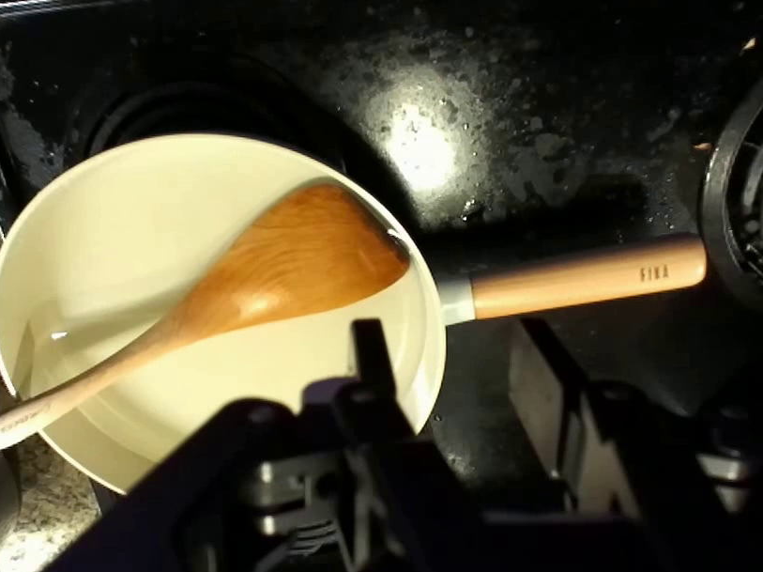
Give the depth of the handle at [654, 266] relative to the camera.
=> 41.4 centimetres
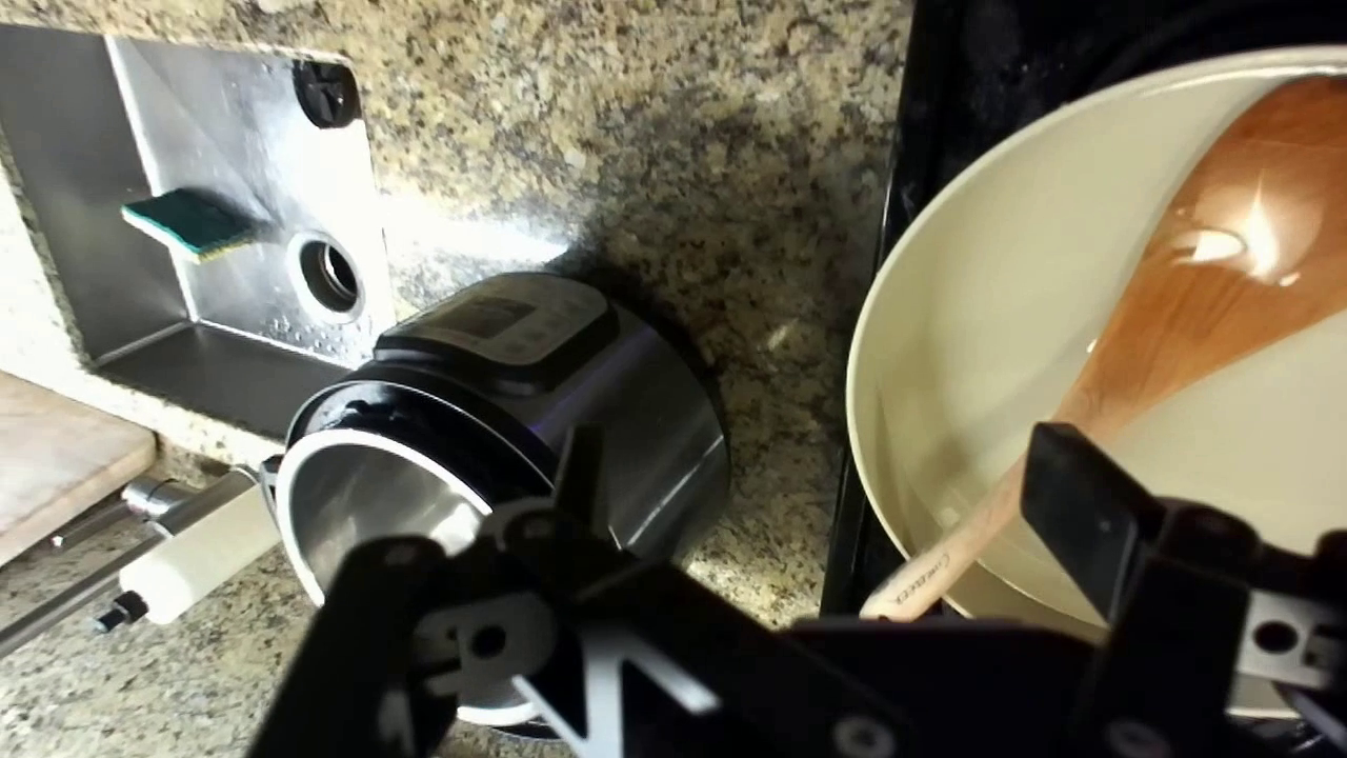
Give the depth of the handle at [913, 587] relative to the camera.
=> 37.0 centimetres
